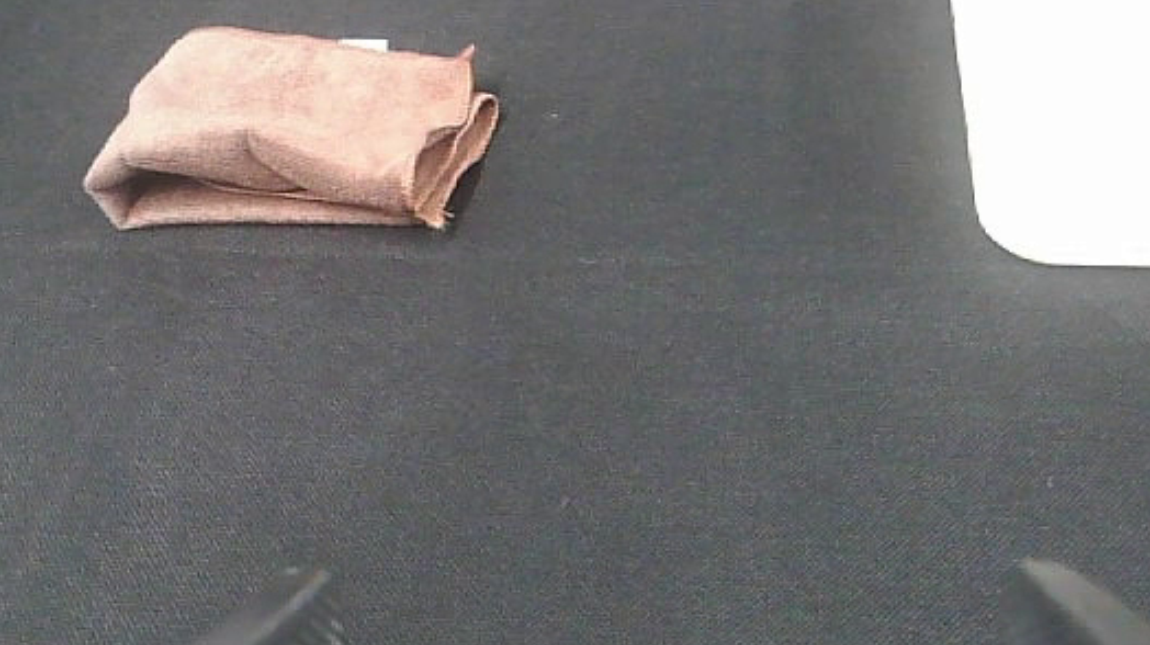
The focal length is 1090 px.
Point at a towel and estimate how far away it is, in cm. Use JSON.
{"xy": [253, 126], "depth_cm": 48.5}
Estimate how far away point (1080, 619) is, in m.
0.10
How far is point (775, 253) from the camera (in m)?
0.48
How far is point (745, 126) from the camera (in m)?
0.54
